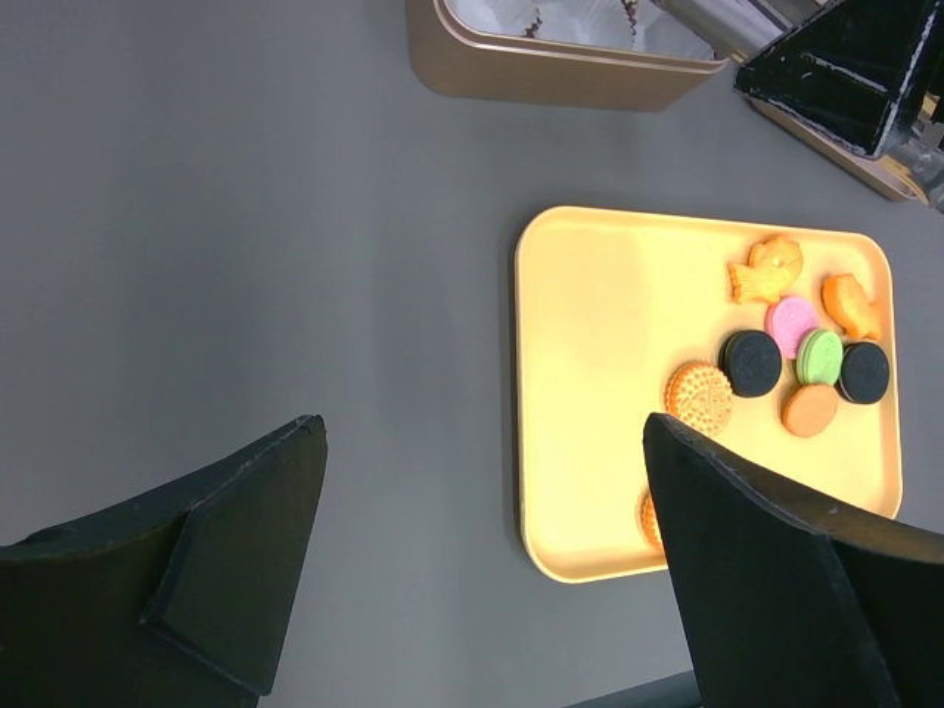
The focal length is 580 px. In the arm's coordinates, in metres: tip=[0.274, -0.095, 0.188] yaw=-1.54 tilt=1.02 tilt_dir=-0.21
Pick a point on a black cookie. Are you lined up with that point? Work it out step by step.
Black cookie: at (866, 375)
Where the gripper would land if lowered straight down: (376, 422)
Error right in the picture ≈ 0.350 m
Error up in the picture ≈ 0.030 m
Picture right, in the arm's axes = (cos(yaw), sin(yaw)) = (cos(-1.54), sin(-1.54)) = (0.031, -1.000)
Picture up, in the arm's axes = (-sin(yaw), cos(yaw)) = (1.000, 0.031)
Move = error right * picture right + error up * picture up = 0.350 * (0.031, -1.000) + 0.030 * (1.000, 0.031) = (0.041, -0.349) m
Goal = tip + move = (0.274, -0.095) + (0.041, -0.349) = (0.315, -0.444) m
Distance to move = sqrt(0.041^2 + (-0.349)^2) = 0.351 m
Lined up (within 0.02 m)? 0.351 >= 0.02, so no
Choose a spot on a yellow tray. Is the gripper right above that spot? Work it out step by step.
Yellow tray: at (624, 294)
Where the gripper would land if lowered straight down: (376, 422)
Error right in the picture ≈ 0.154 m
Error up in the picture ≈ 0.079 m
Picture right, in the arm's axes = (cos(yaw), sin(yaw)) = (cos(-1.54), sin(-1.54)) = (0.031, -1.000)
Picture up, in the arm's axes = (-sin(yaw), cos(yaw)) = (1.000, 0.031)
Move = error right * picture right + error up * picture up = 0.154 * (0.031, -1.000) + 0.079 * (1.000, 0.031) = (0.084, -0.152) m
Goal = tip + move = (0.274, -0.095) + (0.084, -0.152) = (0.358, -0.247) m
Distance to move = sqrt(0.084^2 + (-0.152)^2) = 0.174 m
Lined up (within 0.02 m)? 0.174 >= 0.02, so no
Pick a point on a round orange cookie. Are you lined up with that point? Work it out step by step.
Round orange cookie: at (699, 401)
Where the gripper would land if lowered straight down: (376, 422)
Error right in the picture ≈ 0.202 m
Error up in the picture ≈ 0.012 m
Picture right, in the arm's axes = (cos(yaw), sin(yaw)) = (cos(-1.54), sin(-1.54)) = (0.031, -1.000)
Picture up, in the arm's axes = (-sin(yaw), cos(yaw)) = (1.000, 0.031)
Move = error right * picture right + error up * picture up = 0.202 * (0.031, -1.000) + 0.012 * (1.000, 0.031) = (0.018, -0.202) m
Goal = tip + move = (0.274, -0.095) + (0.018, -0.202) = (0.292, -0.297) m
Distance to move = sqrt(0.018^2 + (-0.202)^2) = 0.203 m
Lined up (within 0.02 m)? 0.203 >= 0.02, so no
